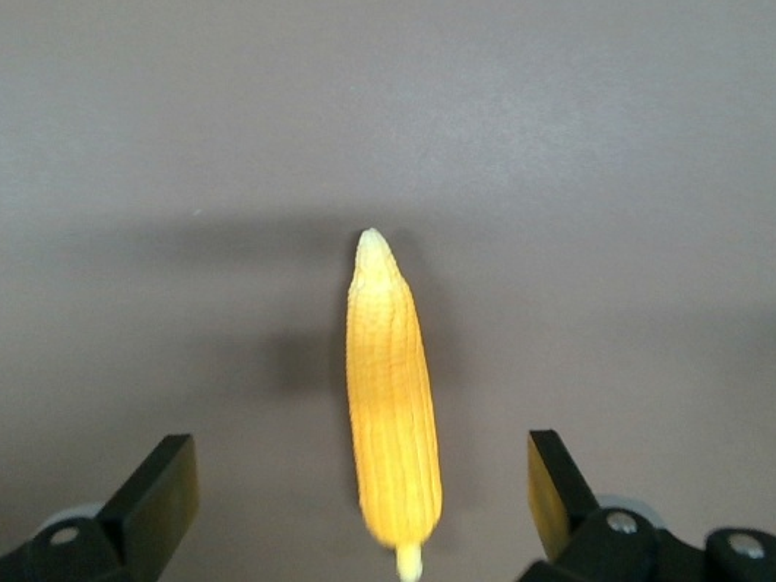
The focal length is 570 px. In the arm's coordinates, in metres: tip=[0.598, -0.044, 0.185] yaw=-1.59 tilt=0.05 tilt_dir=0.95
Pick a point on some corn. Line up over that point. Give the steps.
Corn: at (386, 363)
Spot straight below the gripper: (387, 325)
Offset right in the picture ≈ -0.002 m
Offset up in the picture ≈ -0.020 m
Picture right, in the arm's axes = (cos(yaw), sin(yaw)) = (cos(-1.59), sin(-1.59)) = (-0.019, -1.000)
Picture up, in the arm's axes = (-sin(yaw), cos(yaw)) = (1.000, -0.019)
Move = offset right * picture right + offset up * picture up = -0.002 * (-0.019, -1.000) + (-0.020) * (1.000, -0.019) = (-0.020, 0.002) m
Target = tip + move = (0.598, -0.044) + (-0.020, 0.002) = (0.578, -0.042) m
Length of the move = sqrt((-0.020)^2 + 0.002^2) = 0.02010 m
Lined up already (within 0.02 m)? 0.02010 >= 0.02, so no
